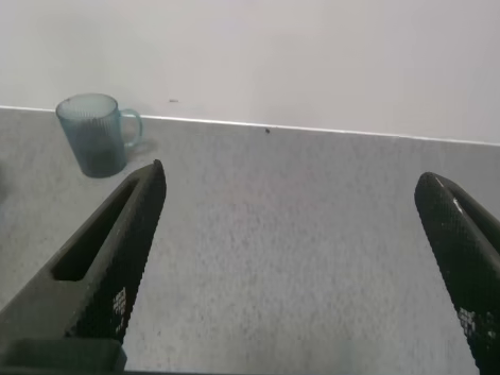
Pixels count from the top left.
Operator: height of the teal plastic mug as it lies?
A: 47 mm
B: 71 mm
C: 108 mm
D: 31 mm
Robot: C
